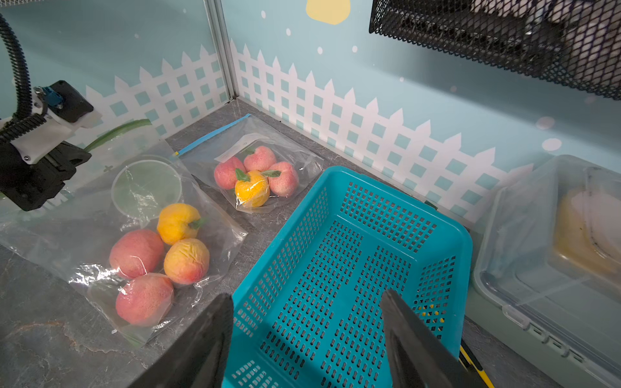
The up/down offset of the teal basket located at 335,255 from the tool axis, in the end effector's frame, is 21.7cm down.
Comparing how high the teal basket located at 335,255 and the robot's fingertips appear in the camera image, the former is higher.
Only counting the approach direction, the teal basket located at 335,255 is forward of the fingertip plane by 26.8cm.
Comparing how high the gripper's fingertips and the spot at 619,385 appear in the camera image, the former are higher.
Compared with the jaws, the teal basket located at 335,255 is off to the right.
